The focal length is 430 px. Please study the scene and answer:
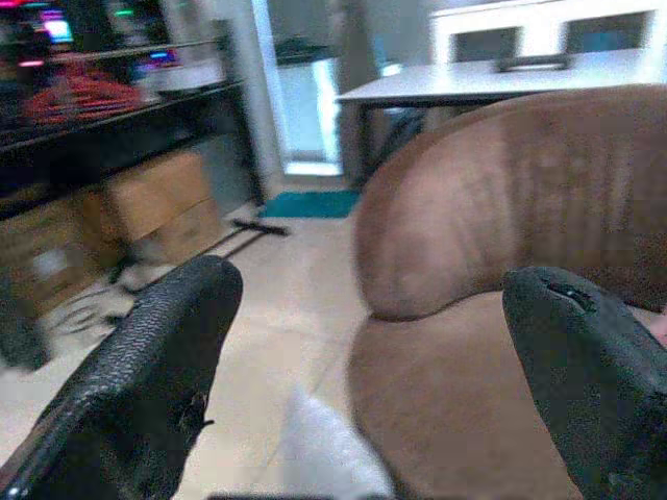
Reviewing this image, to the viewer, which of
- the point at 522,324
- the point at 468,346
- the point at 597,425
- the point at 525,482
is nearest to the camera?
the point at 597,425

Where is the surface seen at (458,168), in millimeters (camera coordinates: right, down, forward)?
(221, -157, 808)

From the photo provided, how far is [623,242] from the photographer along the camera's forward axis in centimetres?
76.3

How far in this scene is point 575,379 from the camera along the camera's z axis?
0.073 metres

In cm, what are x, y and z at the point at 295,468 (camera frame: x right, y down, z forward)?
(-6.9, 32.3, 62.7)

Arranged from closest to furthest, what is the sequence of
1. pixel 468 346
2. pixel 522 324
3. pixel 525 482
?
pixel 522 324, pixel 525 482, pixel 468 346

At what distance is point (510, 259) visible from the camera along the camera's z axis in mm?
851

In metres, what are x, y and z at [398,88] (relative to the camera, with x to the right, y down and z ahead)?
(0.157, -0.450, 1.169)

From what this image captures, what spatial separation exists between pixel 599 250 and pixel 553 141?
22.2 centimetres

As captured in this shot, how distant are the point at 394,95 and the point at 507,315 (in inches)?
41.25

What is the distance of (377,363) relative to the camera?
2.378ft

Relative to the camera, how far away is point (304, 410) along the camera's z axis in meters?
0.672

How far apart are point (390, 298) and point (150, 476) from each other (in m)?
0.723

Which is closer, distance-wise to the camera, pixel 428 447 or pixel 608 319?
pixel 608 319

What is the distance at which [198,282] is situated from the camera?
8.2 cm

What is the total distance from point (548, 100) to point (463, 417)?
63.5cm

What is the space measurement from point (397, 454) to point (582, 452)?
0.576 metres

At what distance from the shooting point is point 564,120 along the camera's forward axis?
80.6 centimetres

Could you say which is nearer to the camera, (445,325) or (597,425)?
(597,425)

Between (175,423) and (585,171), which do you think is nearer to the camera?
(175,423)

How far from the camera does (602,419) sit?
0.219ft

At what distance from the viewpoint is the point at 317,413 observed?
66.3cm

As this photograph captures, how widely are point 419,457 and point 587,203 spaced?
1.795 feet
